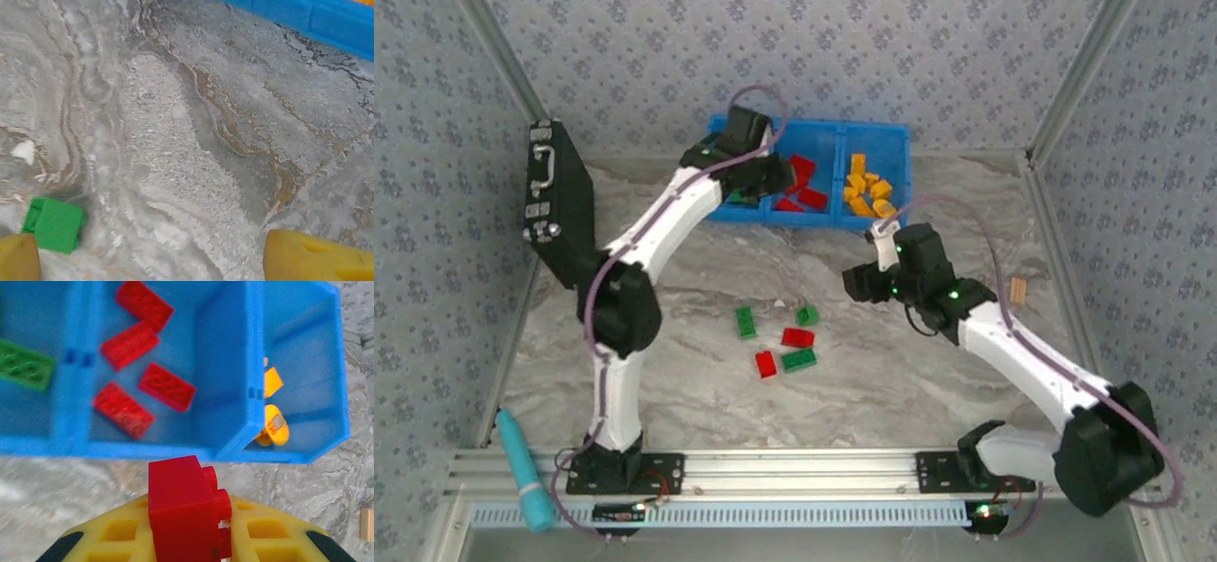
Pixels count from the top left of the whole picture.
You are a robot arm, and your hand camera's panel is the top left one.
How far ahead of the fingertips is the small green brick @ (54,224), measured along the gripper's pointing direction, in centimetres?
11.7 cm in the pointing direction.
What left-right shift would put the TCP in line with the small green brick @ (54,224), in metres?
Maybe 0.062 m to the left.
